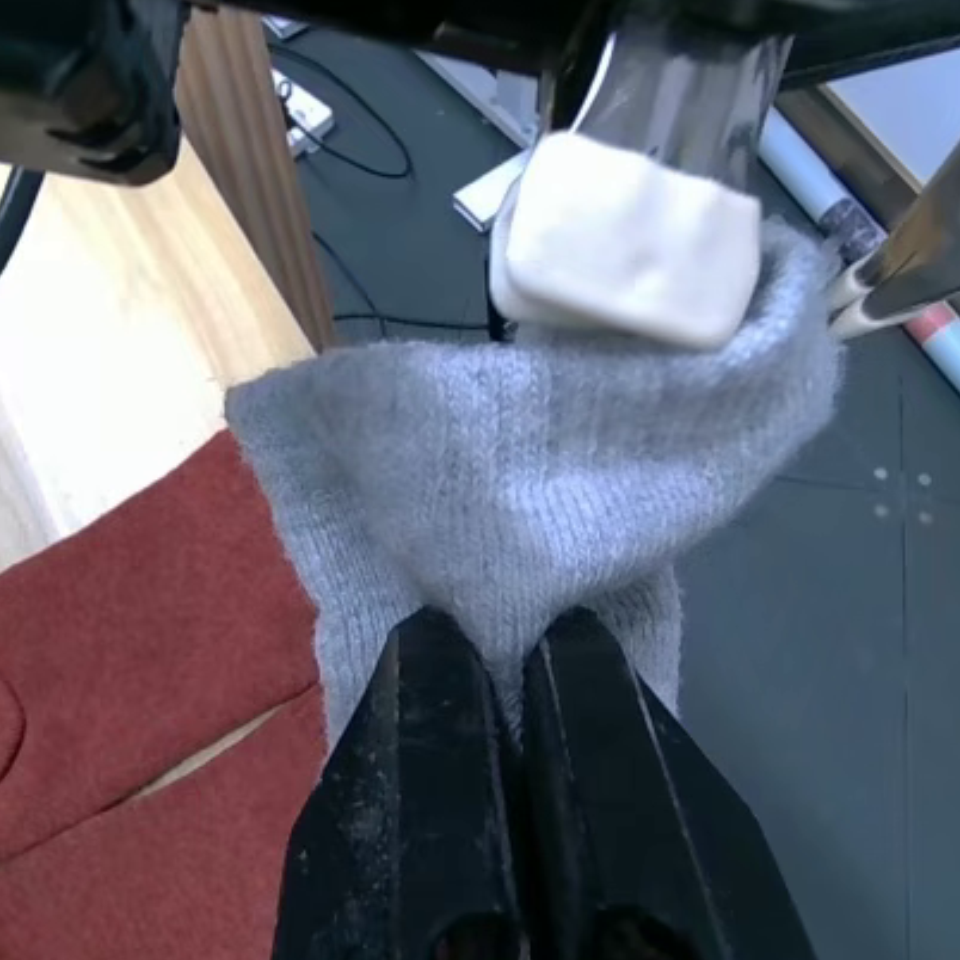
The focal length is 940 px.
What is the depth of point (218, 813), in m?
0.25
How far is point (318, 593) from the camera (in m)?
0.10
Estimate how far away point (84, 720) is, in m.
0.26
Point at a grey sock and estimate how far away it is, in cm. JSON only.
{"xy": [538, 493], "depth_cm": 8.2}
